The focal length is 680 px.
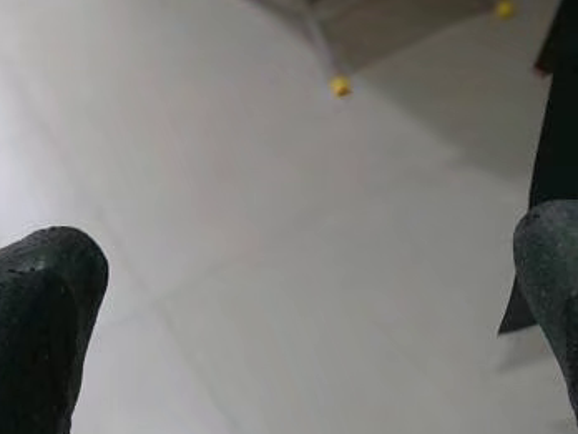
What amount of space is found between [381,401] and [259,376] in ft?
0.524

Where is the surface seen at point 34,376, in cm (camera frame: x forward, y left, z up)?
(7.4, 2.8, -1.7)

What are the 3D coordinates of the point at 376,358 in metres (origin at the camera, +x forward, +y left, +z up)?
(0.906, -0.115, -0.185)

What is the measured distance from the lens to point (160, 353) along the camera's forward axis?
3.083 ft

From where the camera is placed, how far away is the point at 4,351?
7.0cm

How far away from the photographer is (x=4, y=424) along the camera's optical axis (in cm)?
6.7

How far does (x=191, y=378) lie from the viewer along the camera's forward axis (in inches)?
35.90

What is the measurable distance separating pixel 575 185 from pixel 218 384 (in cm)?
53.6

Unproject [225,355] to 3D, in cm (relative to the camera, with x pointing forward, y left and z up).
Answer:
(92.9, 8.6, -18.6)

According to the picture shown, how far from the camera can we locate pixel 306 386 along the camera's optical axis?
0.891 m

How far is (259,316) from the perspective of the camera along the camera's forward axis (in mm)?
965

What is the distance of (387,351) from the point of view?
91.0 cm

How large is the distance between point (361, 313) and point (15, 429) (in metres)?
0.897

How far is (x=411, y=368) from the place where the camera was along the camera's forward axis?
2.932ft

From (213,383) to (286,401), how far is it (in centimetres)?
10.1

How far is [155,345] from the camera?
0.950 m

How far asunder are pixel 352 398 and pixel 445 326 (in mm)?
162
